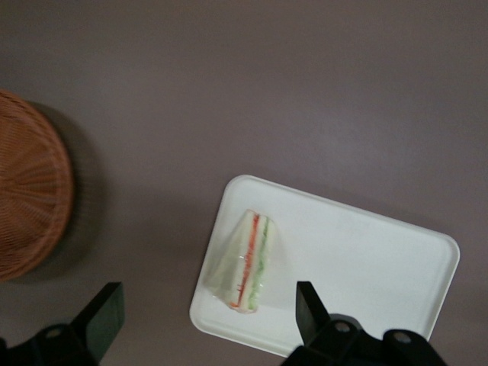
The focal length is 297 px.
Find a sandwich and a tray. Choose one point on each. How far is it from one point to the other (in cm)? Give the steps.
Sandwich: at (248, 262), depth ≈ 45.4 cm
Tray: at (366, 259), depth ≈ 46.7 cm
Difference in the image plane ≈ 18.7 cm
Depth difference = 46.7 - 45.4 = 1.3 cm
Total distance = sqrt(difference in the image plane^2 + depth difference^2) = sqrt(18.7^2 + 1.3^2) = 18.7 cm
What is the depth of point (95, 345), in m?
0.119
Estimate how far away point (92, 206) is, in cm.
47.8
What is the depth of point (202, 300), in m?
0.481
